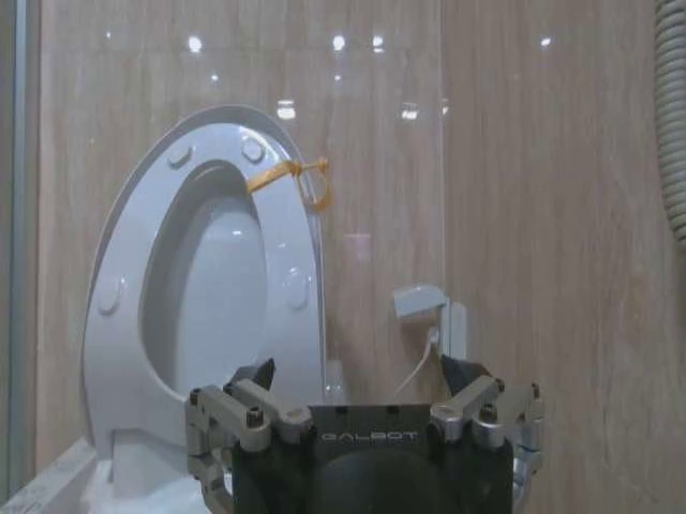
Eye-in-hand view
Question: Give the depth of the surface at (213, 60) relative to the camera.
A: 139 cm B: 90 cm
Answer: B

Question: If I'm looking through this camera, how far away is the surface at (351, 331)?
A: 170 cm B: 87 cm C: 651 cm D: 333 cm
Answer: B

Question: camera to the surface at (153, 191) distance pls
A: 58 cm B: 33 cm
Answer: A

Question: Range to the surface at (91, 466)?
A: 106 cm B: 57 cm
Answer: B

